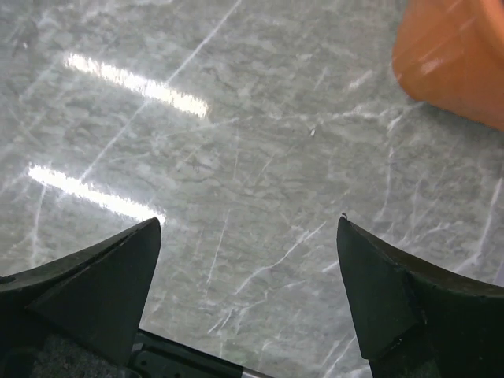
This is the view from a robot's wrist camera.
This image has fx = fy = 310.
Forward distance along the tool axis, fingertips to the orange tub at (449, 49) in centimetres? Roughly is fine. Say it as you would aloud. Fourteen centimetres.
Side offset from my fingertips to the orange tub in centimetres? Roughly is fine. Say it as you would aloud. Right: fifteen centimetres.
